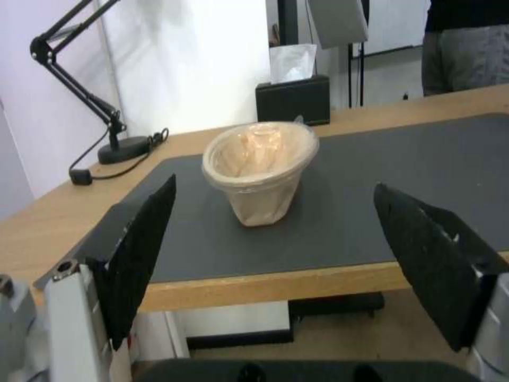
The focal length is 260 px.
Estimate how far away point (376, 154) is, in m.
0.468
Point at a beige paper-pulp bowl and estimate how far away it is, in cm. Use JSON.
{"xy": [255, 162], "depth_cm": 41.3}
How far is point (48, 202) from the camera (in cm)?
51.3
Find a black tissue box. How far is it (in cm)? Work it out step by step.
Pixel: (285, 101)
Opposite edges: (256, 102), (329, 99)
Apparent size = sqrt((329 - 256)^2 + (102 - 99)^2) = 73 px
Real size: about 19.2 cm
Depth = focal length * real size / apparent size = 260 * 19.2 / 73 = 68.4 cm
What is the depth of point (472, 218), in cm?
28.8
